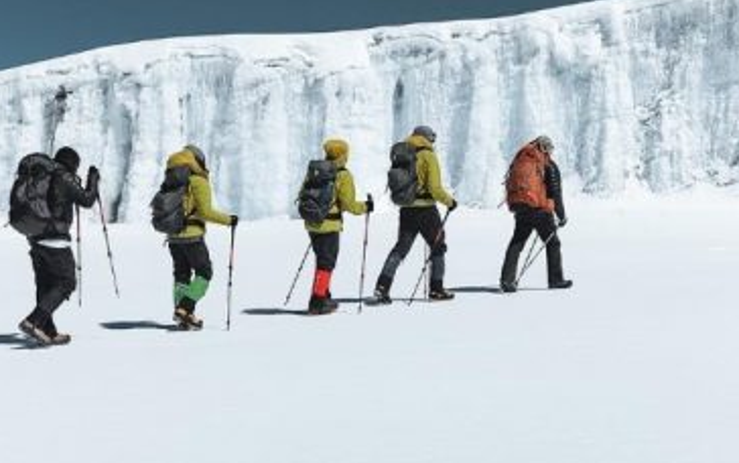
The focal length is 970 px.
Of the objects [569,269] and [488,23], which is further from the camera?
[488,23]

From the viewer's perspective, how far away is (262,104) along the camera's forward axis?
42.8m

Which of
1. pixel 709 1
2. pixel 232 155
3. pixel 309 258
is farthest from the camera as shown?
pixel 232 155

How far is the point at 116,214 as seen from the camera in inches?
1746

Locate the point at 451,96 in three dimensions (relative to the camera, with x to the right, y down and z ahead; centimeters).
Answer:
(347, -575, 4145)

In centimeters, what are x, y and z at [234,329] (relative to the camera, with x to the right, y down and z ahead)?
(-118, 86, 835)

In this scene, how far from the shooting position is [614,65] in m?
37.9

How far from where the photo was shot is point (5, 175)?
46524 millimetres

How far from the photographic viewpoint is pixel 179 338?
7.92m

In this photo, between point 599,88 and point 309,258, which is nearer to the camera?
point 309,258

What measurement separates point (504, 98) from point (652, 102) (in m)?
6.11

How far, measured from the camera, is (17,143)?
46508mm

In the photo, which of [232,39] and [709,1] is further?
[232,39]

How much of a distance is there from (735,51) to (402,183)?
29.5 meters

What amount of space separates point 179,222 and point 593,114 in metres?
31.6

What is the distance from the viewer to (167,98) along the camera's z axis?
44435 mm

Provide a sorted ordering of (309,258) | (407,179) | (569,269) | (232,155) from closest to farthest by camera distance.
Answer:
(407,179) → (569,269) → (309,258) → (232,155)

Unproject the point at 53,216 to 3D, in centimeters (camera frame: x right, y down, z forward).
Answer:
(-254, -12, 762)

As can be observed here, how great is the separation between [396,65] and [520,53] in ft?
18.3

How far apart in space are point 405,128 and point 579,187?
8864 mm

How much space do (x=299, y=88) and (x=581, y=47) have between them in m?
12.2

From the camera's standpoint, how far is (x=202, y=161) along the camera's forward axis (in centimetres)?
840

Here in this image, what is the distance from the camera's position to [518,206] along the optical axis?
10576 millimetres
